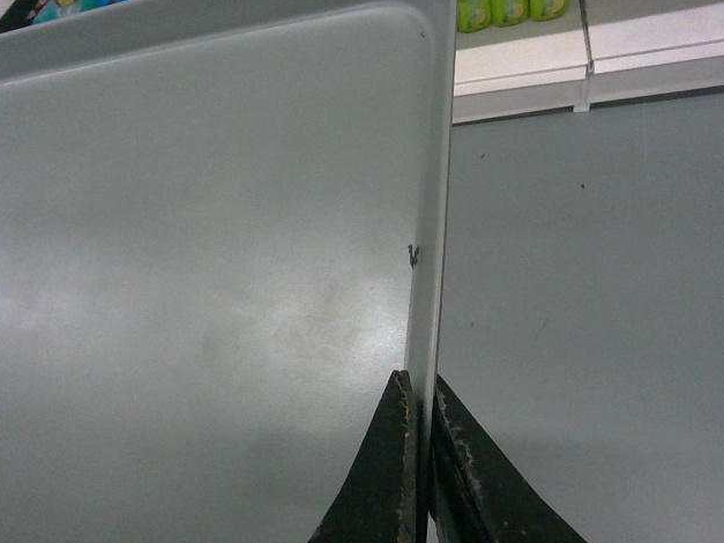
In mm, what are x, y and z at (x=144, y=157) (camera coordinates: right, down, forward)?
(-77, -40, 165)

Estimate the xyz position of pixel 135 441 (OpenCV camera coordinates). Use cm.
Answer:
(-6.0, 4.5, 12.1)

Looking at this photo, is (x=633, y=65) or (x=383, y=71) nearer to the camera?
(x=383, y=71)

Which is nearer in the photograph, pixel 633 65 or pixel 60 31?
pixel 60 31

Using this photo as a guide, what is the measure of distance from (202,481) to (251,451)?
1.5 centimetres

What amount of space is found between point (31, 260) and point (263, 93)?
100 mm

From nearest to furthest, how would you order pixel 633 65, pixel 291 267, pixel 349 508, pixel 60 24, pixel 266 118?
1. pixel 349 508
2. pixel 291 267
3. pixel 266 118
4. pixel 60 24
5. pixel 633 65

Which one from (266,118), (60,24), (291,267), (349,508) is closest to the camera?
(349,508)

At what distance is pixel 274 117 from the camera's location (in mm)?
155

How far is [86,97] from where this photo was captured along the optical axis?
0.19m

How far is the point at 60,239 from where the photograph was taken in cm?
16.1

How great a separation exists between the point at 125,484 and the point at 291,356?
55 mm

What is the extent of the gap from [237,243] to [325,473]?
0.07 m

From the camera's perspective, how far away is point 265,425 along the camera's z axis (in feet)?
0.37

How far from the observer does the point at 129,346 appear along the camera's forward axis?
133 mm

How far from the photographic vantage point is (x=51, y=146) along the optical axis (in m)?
0.19

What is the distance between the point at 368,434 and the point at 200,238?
91 mm

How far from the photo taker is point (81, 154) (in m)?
0.18

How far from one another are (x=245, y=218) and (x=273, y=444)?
0.217ft

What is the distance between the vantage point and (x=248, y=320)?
4.92 inches

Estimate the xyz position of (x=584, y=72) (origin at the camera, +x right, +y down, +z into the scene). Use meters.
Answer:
(0.500, -0.448, 1.033)

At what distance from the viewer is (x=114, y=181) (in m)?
0.16

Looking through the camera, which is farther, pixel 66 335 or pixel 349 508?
pixel 66 335
